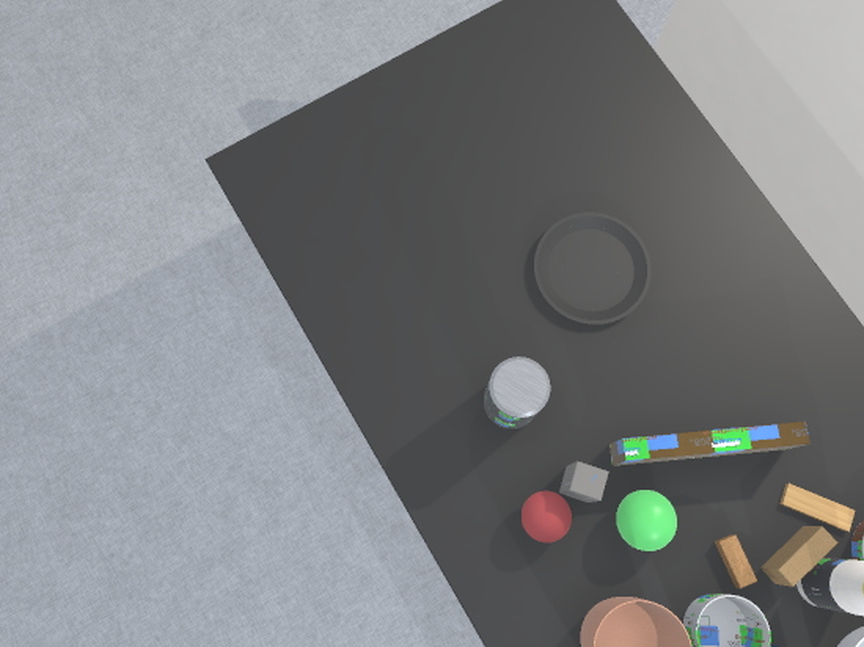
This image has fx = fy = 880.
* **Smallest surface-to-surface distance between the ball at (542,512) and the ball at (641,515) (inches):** 2in
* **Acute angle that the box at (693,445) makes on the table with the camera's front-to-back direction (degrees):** 85 degrees
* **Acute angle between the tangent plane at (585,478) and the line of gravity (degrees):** 90 degrees
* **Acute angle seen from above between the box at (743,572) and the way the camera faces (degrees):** 21 degrees
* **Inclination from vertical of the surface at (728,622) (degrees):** 90 degrees
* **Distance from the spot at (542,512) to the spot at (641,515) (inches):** 4in
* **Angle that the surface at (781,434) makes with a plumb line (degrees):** 90 degrees
